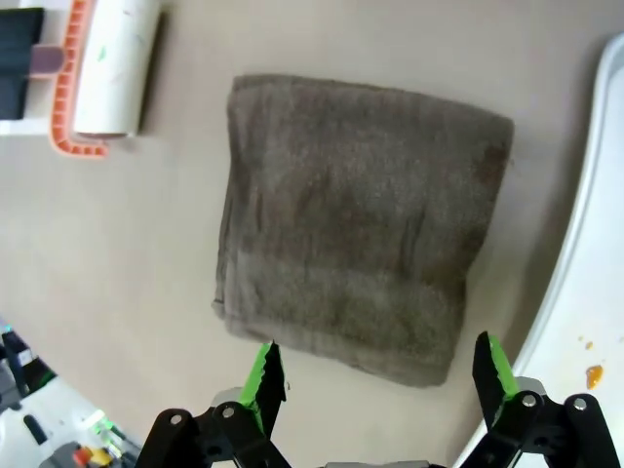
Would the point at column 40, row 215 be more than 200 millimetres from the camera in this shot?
yes
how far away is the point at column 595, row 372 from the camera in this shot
162 millimetres
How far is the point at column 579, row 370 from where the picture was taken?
166 millimetres
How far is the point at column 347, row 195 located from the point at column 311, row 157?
29 millimetres
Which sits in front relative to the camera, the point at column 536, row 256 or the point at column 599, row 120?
the point at column 599, row 120
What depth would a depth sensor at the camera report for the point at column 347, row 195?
188 millimetres
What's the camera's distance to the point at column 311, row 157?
190 millimetres
